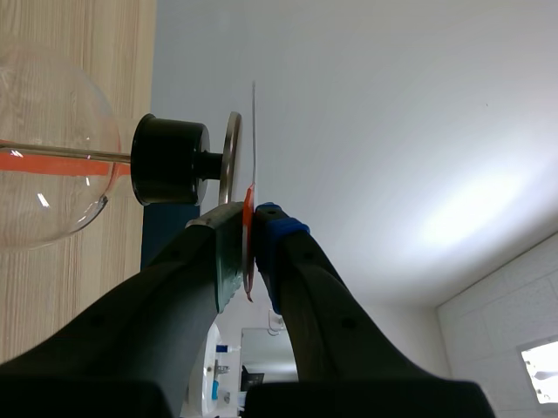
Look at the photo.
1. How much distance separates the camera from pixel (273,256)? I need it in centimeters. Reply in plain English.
Pixel (273,256) appears at a camera distance of 9.9 cm.
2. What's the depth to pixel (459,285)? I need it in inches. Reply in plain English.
Pixel (459,285) lies at roughly 95.3 in from the camera.
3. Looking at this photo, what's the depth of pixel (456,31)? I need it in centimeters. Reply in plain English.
From where the picture was taken, pixel (456,31) is about 96.5 cm away.
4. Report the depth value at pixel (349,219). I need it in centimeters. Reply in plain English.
Looking through the camera, pixel (349,219) is about 176.2 cm away.
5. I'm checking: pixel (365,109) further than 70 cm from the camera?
yes
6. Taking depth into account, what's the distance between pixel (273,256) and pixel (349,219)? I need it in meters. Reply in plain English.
The actual distance between pixel (273,256) and pixel (349,219) is close to 1.697 m.
